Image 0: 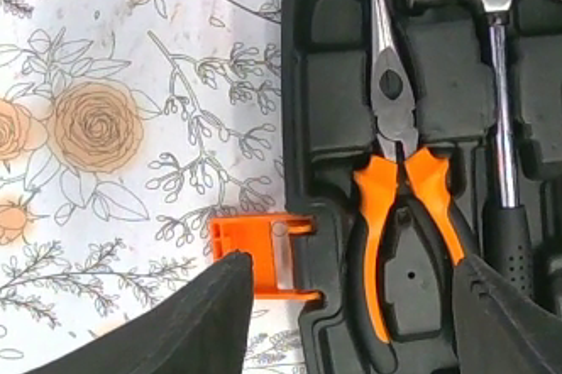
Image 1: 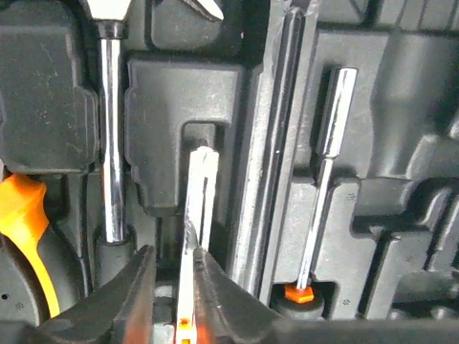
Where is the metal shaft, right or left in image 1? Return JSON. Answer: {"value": "left"}
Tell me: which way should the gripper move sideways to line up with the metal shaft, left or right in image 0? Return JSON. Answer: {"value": "right"}
